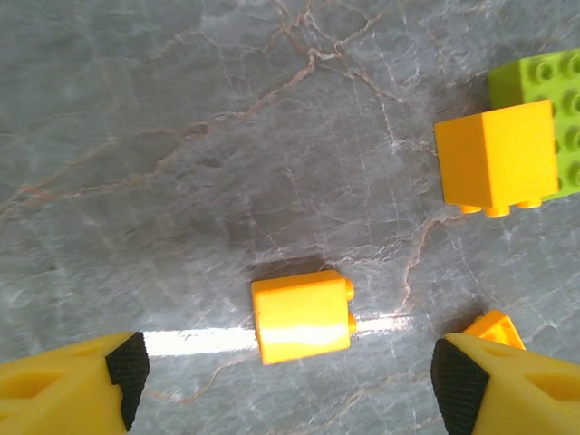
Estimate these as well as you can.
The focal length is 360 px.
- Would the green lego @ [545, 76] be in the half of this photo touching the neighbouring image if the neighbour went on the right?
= yes
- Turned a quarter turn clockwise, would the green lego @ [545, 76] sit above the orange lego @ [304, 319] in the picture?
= no
